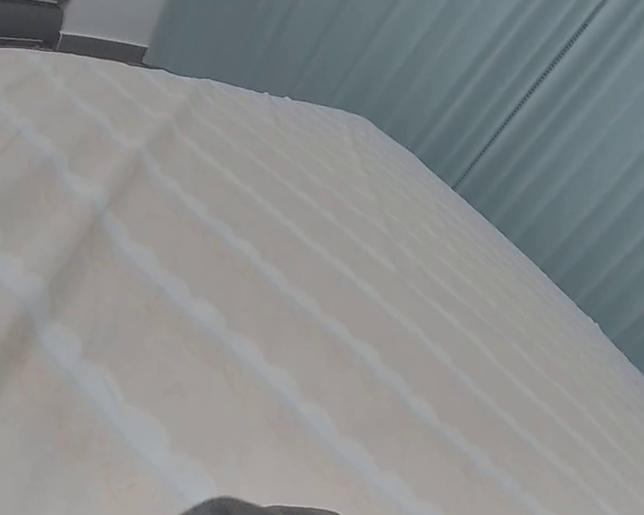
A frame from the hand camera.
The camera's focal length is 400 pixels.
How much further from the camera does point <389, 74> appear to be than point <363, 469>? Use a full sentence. The difference in camera distance, point <389, 74> minus point <363, 469>, is 121.3 cm.
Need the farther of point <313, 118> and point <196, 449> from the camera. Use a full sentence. Of point <313, 118> and point <196, 449>, the more remote from the camera is point <313, 118>.
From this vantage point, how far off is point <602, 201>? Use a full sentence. The estimated depth of point <602, 201> from the camera is 115.3 cm.
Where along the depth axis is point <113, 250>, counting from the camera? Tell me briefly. The depth at point <113, 250> is 22.1 cm.
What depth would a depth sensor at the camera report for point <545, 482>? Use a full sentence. Relative to the camera, point <545, 482> sits at a depth of 26.5 cm.
